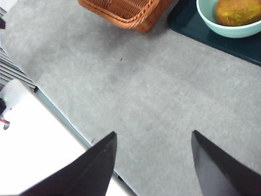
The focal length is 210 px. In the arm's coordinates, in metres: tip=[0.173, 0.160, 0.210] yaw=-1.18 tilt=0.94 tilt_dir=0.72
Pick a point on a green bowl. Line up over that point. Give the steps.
Green bowl: at (212, 15)
Where the gripper would land: (210, 174)
Offset right in the picture ~ 0.039 m
Offset up in the picture ~ 0.233 m
Picture right, in the arm's axes = (cos(yaw), sin(yaw)) = (cos(-1.18), sin(-1.18)) = (0.381, -0.925)
Picture up, in the arm's axes = (-sin(yaw), cos(yaw)) = (0.925, 0.381)
Move = offset right * picture right + offset up * picture up = 0.039 * (0.381, -0.925) + 0.233 * (0.925, 0.381) = (0.230, 0.053) m
Goal = tip + move = (0.173, 0.160) + (0.230, 0.053) = (0.403, 0.213) m
Distance to move = sqrt(0.230**2 + 0.053**2) = 0.236 m
Lined up before the move (within 0.02 m)? 0.236 >= 0.02, so no
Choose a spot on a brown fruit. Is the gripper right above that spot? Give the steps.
Brown fruit: at (240, 7)
Where the gripper would land: (210, 174)
Offset right in the picture ~ 0.078 m
Offset up in the picture ~ 0.210 m
Picture right, in the arm's axes = (cos(yaw), sin(yaw)) = (cos(-1.18), sin(-1.18)) = (0.381, -0.925)
Picture up, in the arm's axes = (-sin(yaw), cos(yaw)) = (0.925, 0.381)
Move = offset right * picture right + offset up * picture up = 0.078 * (0.381, -0.925) + 0.210 * (0.925, 0.381) = (0.224, 0.008) m
Goal = tip + move = (0.173, 0.160) + (0.224, 0.008) = (0.397, 0.168) m
Distance to move = sqrt(0.224**2 + 0.008**2) = 0.224 m
Lined up (within 0.02 m)? 0.224 >= 0.02, so no
